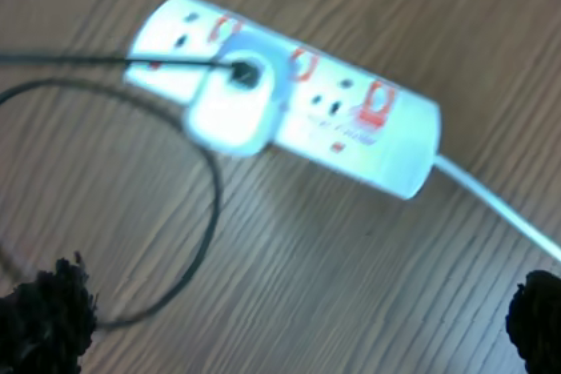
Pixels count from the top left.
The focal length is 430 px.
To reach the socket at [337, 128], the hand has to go right.
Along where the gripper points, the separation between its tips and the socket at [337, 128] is 0.18 m.
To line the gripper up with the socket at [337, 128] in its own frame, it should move 0.01 m to the right and 0.04 m down.
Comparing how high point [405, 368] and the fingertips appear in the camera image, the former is lower.
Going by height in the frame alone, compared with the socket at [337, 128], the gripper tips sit lower.
